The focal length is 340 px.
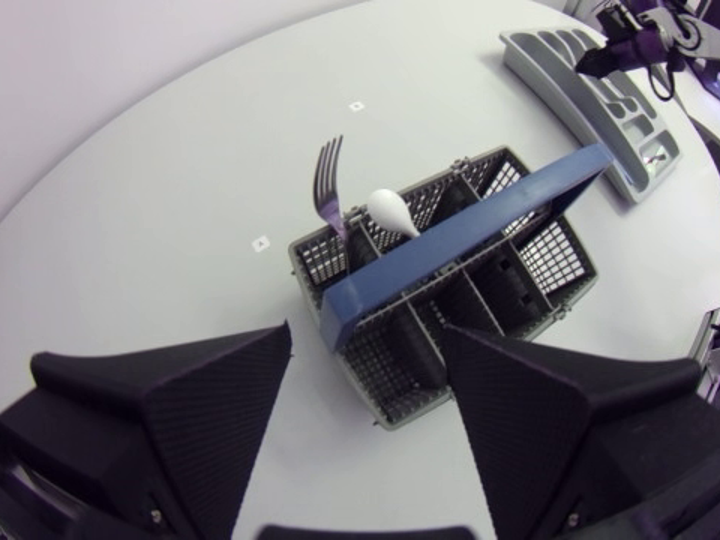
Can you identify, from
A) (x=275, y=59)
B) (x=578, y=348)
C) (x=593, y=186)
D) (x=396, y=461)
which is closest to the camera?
(x=396, y=461)

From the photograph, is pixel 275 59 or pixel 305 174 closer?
pixel 305 174

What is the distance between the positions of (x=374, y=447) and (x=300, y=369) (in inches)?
4.26

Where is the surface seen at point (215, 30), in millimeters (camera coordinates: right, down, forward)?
(-254, -406, 440)

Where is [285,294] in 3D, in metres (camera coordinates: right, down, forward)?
(-0.078, 0.027, 0.353)

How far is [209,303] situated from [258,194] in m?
0.14

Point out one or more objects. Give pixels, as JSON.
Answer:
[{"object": "metal fork", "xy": [330, 177]}]

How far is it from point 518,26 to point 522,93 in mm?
259

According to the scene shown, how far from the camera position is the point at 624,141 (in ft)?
1.31

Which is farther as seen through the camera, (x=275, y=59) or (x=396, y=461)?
(x=275, y=59)

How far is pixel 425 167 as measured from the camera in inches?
16.01

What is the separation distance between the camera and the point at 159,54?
0.41 meters

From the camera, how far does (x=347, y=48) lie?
48.0 centimetres

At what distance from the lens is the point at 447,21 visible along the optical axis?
20.58 inches

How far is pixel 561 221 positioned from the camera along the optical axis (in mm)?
254

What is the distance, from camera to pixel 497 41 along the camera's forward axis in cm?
51.1

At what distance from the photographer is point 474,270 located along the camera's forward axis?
0.29m

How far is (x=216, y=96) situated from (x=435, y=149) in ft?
1.12
